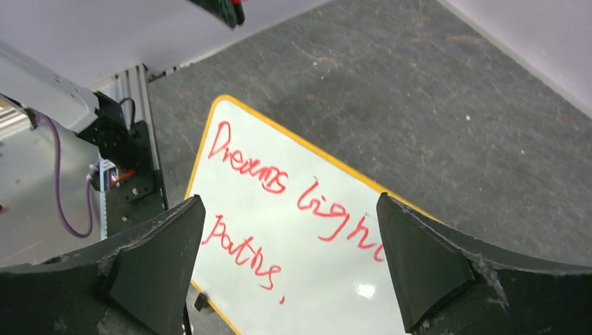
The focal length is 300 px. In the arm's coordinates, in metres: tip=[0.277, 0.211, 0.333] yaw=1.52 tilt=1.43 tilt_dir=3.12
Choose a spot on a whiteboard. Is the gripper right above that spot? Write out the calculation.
Whiteboard: pixel (292, 277)
Where the gripper would land: (325, 278)
Gap right in the picture ≈ -0.038 m
Gap up in the picture ≈ 0.006 m
Picture right, in the arm's axes = (cos(yaw), sin(yaw)) = (cos(1.52), sin(1.52)) = (0.051, 0.999)
Picture up, in the arm's axes = (-sin(yaw), cos(yaw)) = (-0.999, 0.051)
Move = gap right * picture right + gap up * picture up = -0.038 * (0.051, 0.999) + 0.006 * (-0.999, 0.051) = (-0.008, -0.038) m
New position = tip + move = (0.277, 0.211) + (-0.008, -0.038) = (0.269, 0.173) m
Distance to move = sqrt((-0.008)^2 + (-0.038)^2) = 0.039 m
Lined up (within 0.02 m)? 0.039 >= 0.02, so no
